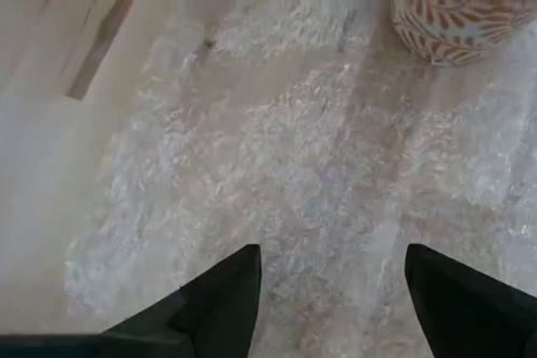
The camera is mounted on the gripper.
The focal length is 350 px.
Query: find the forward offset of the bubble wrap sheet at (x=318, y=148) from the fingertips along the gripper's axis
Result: around 0.077 meters
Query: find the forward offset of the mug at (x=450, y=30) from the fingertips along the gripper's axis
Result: around 0.073 meters
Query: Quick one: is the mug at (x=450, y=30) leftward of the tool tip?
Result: nope
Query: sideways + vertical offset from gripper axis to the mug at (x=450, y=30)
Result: 0.053 meters right and 0.072 meters up
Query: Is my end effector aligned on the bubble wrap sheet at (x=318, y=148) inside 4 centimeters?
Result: yep
